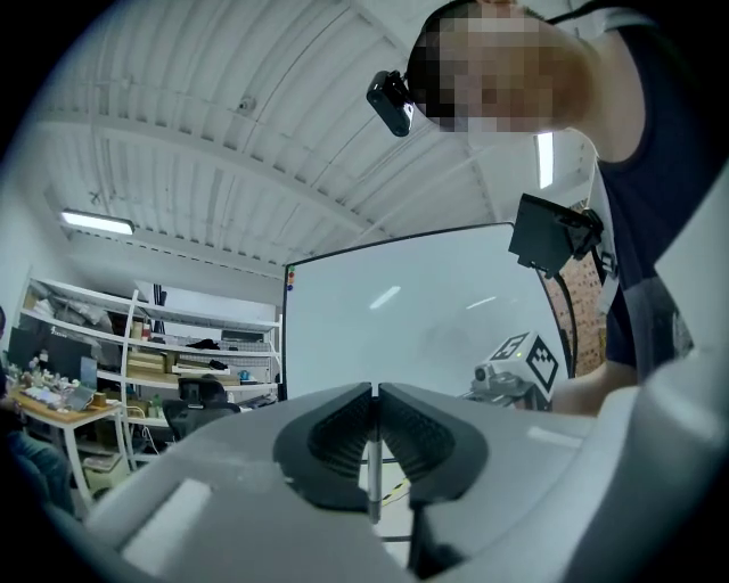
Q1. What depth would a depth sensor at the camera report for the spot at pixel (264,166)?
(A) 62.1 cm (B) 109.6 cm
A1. B

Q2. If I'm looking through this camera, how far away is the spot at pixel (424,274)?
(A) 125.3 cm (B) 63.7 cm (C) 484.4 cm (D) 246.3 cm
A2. B

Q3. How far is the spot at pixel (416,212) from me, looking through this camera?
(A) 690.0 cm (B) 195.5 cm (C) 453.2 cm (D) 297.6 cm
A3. B

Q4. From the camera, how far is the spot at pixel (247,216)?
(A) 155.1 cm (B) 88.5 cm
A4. A

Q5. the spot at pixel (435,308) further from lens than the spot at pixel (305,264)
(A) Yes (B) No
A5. B

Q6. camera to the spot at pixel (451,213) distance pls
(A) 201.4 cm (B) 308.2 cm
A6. A

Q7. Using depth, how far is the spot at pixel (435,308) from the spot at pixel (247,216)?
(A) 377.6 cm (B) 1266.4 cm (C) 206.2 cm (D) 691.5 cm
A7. C

